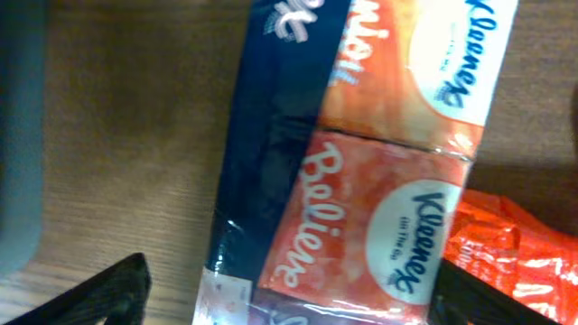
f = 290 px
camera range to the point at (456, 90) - 0.079 meters
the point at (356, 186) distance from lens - 0.083 meters
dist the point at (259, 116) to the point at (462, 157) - 0.059 meters
